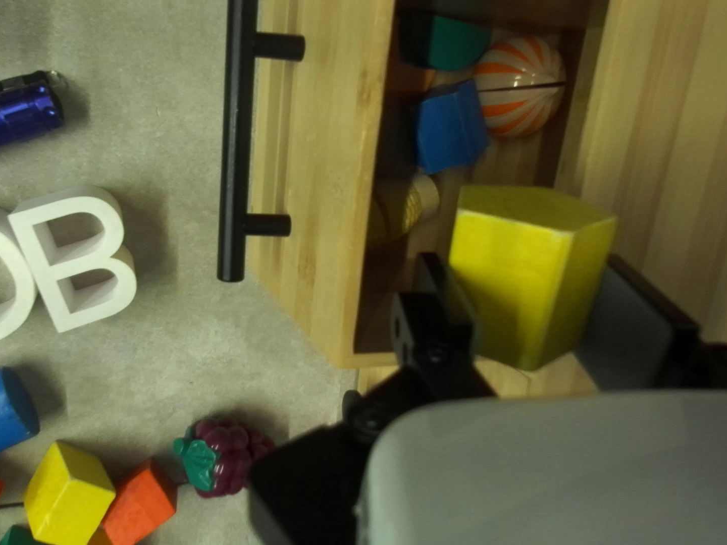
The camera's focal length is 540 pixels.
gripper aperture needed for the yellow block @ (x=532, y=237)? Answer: 3.9 cm
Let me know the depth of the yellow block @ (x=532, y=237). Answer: 13.3 cm
